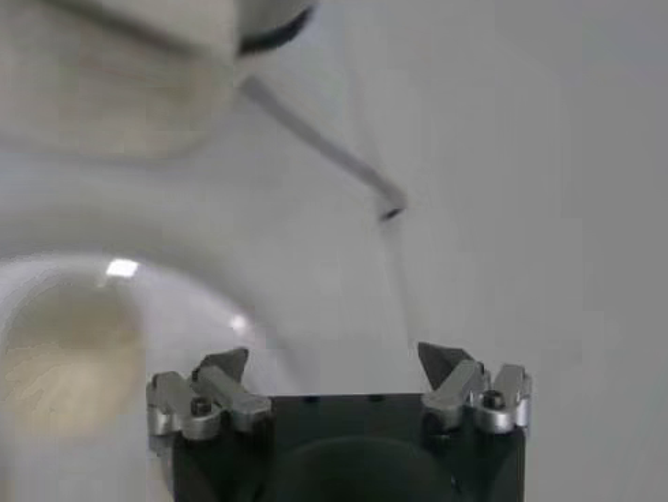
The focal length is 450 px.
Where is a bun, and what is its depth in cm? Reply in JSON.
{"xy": [68, 358], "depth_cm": 28.6}
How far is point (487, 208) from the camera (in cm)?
53.0
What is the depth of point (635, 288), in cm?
52.0
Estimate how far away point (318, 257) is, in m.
0.475
